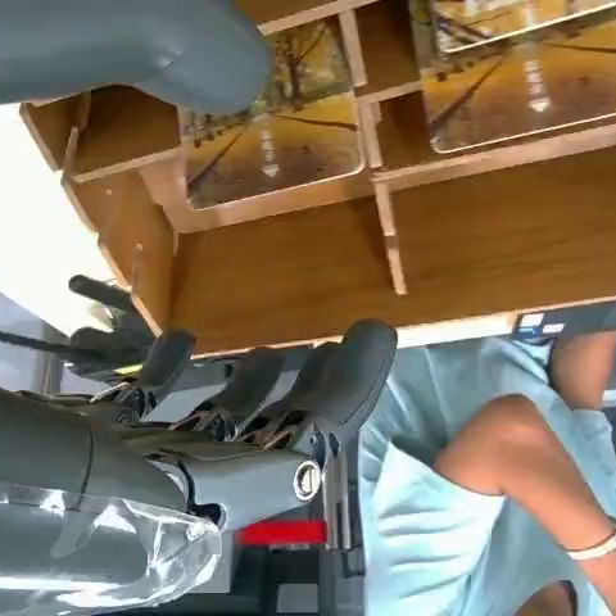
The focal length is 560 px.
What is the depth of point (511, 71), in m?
0.143
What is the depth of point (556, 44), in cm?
14.1
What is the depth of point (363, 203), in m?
0.232
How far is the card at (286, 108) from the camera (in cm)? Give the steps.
Physical size ≈ 5.3 cm
Edges: (182, 133), (353, 93)
Apparent size = √((353 - 182)² + (133 - 93)²) = 176 px
Distance from the camera = focal length × physical size / apparent size = 560 × 5.3 / 176 = 16.9 cm
